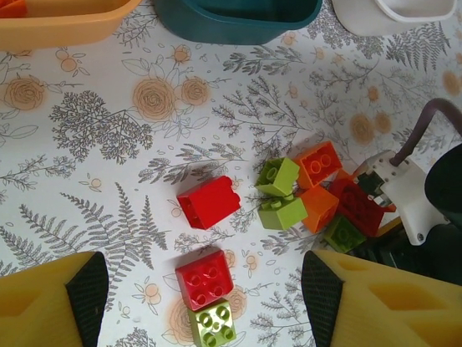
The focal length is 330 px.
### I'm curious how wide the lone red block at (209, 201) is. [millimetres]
Around 47 millimetres

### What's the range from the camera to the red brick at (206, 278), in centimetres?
Around 26.9 centimetres

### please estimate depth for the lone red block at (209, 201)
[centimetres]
Around 26.8 centimetres

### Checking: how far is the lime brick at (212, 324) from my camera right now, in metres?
Around 0.262 metres

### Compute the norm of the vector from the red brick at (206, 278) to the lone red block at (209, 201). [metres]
Around 0.064 metres

